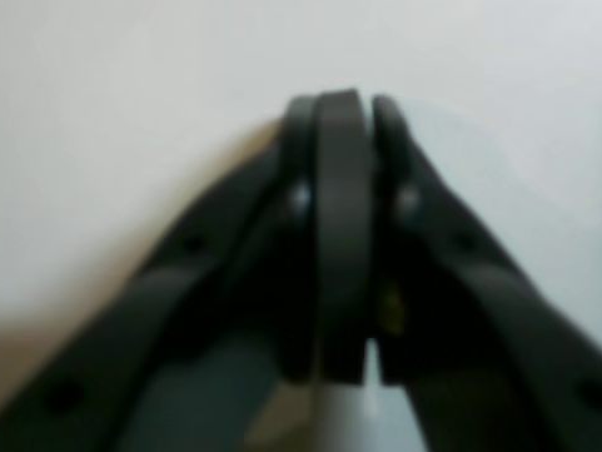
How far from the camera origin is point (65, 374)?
0.070 metres

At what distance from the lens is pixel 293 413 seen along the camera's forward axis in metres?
0.151

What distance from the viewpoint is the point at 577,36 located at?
0.395ft

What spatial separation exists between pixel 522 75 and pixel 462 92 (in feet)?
0.038

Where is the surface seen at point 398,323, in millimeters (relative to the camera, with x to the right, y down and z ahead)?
(14, 14, 99)

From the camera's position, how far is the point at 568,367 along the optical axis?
67 millimetres

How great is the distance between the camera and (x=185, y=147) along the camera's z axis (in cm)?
14.3

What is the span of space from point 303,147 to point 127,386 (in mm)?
50

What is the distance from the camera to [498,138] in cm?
12.8

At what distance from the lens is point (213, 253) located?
87mm

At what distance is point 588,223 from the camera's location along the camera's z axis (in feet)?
0.419

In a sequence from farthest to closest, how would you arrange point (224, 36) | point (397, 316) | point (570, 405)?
point (224, 36)
point (397, 316)
point (570, 405)

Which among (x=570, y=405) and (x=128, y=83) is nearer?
(x=570, y=405)

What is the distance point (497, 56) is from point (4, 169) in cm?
10.9

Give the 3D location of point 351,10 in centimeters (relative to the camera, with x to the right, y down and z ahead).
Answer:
(1.0, -4.2, 12.9)

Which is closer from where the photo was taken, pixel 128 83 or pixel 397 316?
pixel 397 316

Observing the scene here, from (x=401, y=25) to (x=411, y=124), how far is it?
19mm

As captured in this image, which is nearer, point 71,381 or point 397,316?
point 71,381

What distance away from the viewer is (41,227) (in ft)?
0.511

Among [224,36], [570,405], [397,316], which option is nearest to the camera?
[570,405]

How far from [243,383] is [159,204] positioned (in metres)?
0.063

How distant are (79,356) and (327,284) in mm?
38

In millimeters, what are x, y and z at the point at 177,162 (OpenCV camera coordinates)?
(-26, -14, 145)
